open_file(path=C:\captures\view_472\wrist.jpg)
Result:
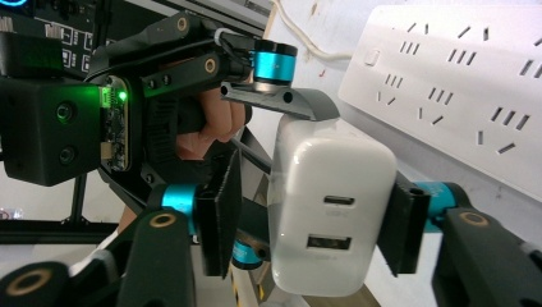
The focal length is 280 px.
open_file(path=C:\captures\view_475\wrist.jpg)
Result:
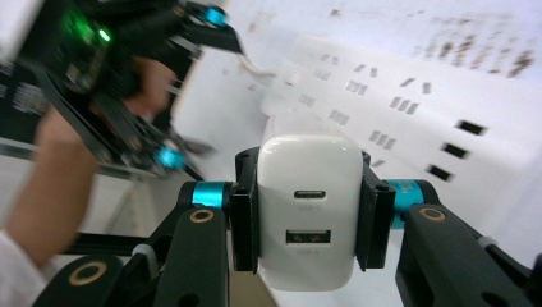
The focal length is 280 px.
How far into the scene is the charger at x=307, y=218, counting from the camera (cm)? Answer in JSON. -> {"value_cm": 8.6}
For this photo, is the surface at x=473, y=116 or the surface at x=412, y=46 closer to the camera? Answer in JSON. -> {"value": "surface at x=473, y=116"}
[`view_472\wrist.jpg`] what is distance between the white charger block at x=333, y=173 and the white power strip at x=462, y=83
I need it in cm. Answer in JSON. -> {"value_cm": 15.6}
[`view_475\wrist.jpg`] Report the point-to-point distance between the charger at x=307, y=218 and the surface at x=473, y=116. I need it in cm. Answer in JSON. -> {"value_cm": 11.6}
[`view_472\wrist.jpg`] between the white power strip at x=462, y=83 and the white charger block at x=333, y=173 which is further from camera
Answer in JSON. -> {"value": "white power strip"}
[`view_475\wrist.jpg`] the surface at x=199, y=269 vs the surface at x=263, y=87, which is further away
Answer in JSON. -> {"value": "surface at x=263, y=87"}
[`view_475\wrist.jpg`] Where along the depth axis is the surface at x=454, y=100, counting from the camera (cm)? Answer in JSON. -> {"value_cm": 15.2}
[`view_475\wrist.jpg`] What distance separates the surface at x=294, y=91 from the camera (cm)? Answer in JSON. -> {"value_cm": 25.5}
